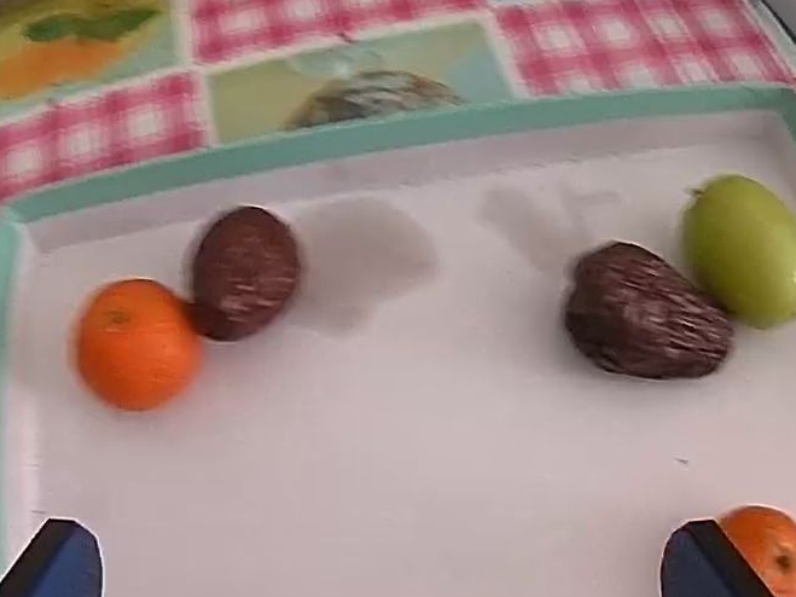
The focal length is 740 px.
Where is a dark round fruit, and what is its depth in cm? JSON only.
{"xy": [245, 271], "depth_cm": 20.1}
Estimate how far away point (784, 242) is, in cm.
19.4
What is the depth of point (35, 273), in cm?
23.6
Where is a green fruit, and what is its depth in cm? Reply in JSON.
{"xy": [748, 248], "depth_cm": 19.6}
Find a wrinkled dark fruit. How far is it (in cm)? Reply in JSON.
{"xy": [644, 313], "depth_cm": 19.2}
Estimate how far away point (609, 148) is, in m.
0.25
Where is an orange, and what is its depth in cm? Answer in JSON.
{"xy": [771, 552], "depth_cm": 16.1}
